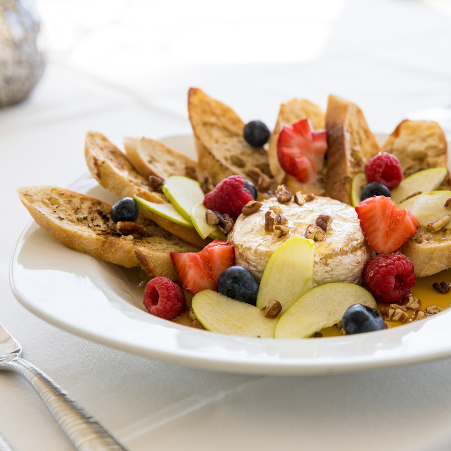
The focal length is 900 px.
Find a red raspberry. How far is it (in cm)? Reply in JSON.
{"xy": [389, 277], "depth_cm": 40.9}
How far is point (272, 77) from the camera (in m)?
0.776
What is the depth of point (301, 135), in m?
0.504
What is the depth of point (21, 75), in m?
0.676
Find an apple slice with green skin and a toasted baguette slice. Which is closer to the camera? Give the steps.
Apple slice with green skin: pixel (321, 309), depth: about 38.8 cm
Toasted baguette slice: pixel (101, 231), depth: about 43.0 cm
Compare the depths: 38.8 < 43.0
Closer: apple slice with green skin
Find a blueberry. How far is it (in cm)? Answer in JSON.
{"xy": [362, 319], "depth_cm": 36.7}
